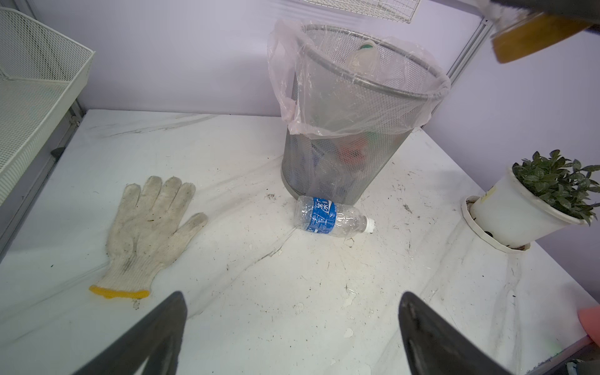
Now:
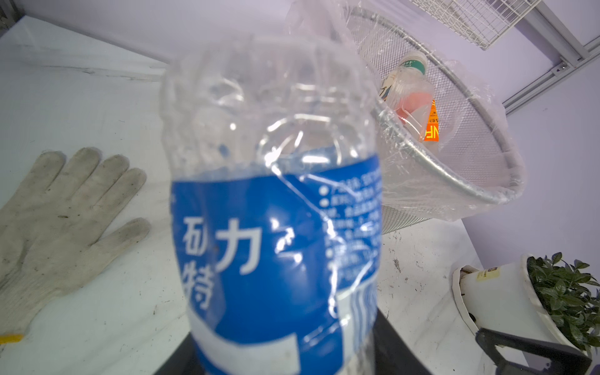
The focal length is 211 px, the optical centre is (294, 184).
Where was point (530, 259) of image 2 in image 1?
[514, 165]
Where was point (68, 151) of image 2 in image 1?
[140, 182]
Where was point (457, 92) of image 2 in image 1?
[398, 56]
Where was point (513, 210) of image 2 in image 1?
[498, 140]
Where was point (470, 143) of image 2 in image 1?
[417, 84]
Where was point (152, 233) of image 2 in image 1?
[210, 220]
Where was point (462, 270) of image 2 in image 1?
[468, 201]
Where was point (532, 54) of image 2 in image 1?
[460, 16]
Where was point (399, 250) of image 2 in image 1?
[406, 197]
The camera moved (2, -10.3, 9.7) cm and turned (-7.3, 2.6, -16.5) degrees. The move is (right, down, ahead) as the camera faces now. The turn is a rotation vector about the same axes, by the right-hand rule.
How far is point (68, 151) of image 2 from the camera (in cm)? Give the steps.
Match in image 1: (140, 182)
Lens distortion: small
Corrected for the turn = (140, 182) rotated by (7.3, -2.6, 16.5) degrees = (132, 107)
Disparity in x = 132 - 68 = 64 px
Pixels from centre = 132 - 294 = -162 px
Depth = (focal length * move right - pixels from centre * move ahead) / disparity = (211 * 2 - (-162) * 9.7) / 64 = (422 - (-1571.4)) / 64 = 1993.4 / 64 = 31.1 cm
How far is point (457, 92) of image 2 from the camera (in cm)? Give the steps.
Match in image 1: (398, 56)
Lens distortion: small, but non-square pixels can throw off triangulation
Estimated depth ≈ 30.8 cm
